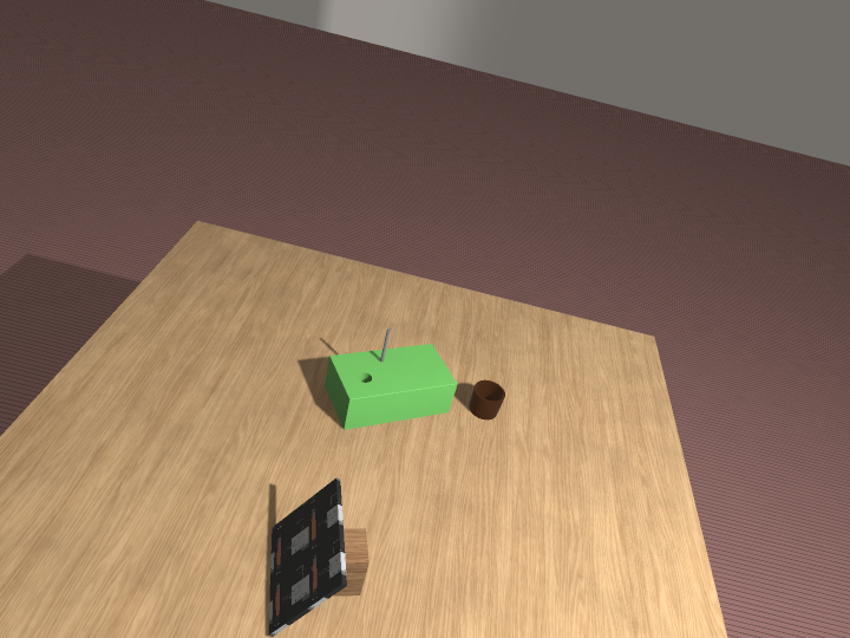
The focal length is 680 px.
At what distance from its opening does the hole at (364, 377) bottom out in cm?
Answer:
1.5
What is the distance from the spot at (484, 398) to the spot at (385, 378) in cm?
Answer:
17.1
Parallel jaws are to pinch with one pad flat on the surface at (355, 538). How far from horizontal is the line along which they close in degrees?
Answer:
90
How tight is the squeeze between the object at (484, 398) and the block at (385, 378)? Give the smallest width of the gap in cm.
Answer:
3.2
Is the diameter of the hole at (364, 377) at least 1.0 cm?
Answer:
Yes.
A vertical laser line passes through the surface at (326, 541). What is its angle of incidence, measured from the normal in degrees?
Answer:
55
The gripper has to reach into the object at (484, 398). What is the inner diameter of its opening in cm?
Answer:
4.1
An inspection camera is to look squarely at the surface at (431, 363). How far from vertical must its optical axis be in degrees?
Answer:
0
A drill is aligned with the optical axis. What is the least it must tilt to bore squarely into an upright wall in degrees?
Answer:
35
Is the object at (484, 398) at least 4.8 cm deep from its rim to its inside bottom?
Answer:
No.
